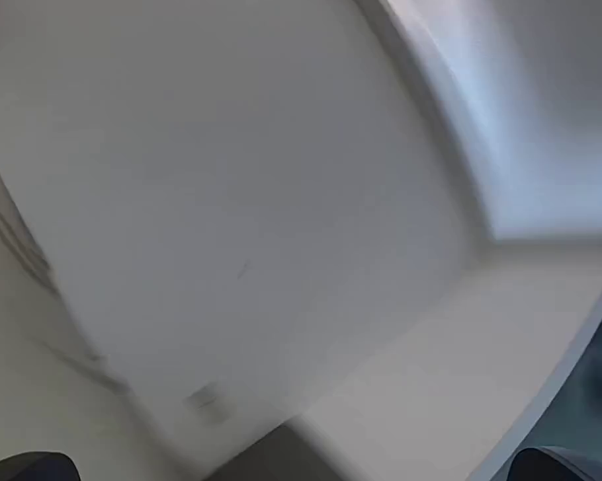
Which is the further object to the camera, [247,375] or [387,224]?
[387,224]

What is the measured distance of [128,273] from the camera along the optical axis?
1304 mm

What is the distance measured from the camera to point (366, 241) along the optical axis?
5.727ft

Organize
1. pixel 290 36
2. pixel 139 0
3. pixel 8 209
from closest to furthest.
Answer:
1. pixel 8 209
2. pixel 139 0
3. pixel 290 36

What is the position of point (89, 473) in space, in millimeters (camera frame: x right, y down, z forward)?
(-460, 492, 619)

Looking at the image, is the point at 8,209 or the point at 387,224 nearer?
the point at 8,209

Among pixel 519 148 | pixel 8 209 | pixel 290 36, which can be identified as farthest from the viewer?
pixel 519 148

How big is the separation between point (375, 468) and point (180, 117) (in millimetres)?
1472

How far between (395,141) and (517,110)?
2.356 ft

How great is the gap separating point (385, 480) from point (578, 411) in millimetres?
2660

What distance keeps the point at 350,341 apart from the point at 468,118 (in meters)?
1.381

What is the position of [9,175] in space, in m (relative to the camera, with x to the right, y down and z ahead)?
(-1.084, -0.266, 1.120)

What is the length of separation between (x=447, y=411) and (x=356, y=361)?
593 mm

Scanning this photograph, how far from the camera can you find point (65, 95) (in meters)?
1.210

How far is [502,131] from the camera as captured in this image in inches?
74.04

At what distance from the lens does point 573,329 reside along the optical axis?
3.853 ft

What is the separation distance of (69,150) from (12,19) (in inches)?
27.79

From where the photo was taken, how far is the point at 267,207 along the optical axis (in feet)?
5.070

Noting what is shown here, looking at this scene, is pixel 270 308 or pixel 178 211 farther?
pixel 270 308

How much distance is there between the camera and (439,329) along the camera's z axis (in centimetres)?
168.1

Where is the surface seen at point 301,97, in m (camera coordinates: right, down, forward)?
(0.001, -0.646, 1.620)

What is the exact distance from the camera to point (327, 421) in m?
1.421

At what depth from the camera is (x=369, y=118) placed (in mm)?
1771
